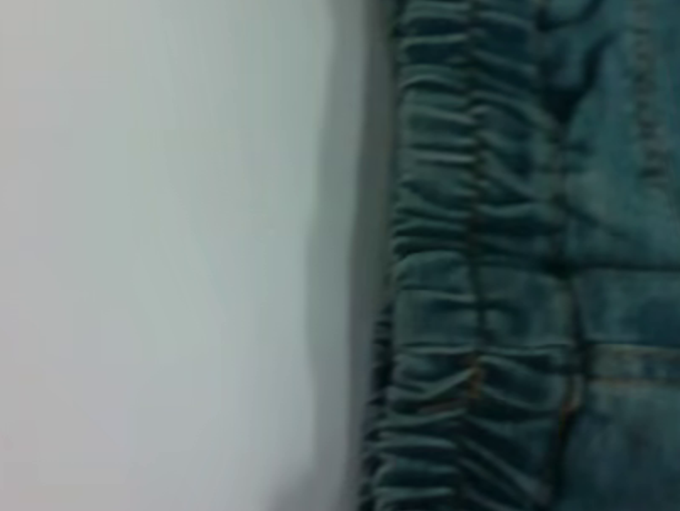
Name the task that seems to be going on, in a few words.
Handling a denim garment
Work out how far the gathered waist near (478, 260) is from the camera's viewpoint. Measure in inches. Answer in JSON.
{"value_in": 9.4}
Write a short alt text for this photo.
Blue denim with a gathered elastic band against a plain whitish background.
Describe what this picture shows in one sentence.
A blurry close-up shows a blue denim garment with a gathered elastic waistband lying beside a plain, pale surface.
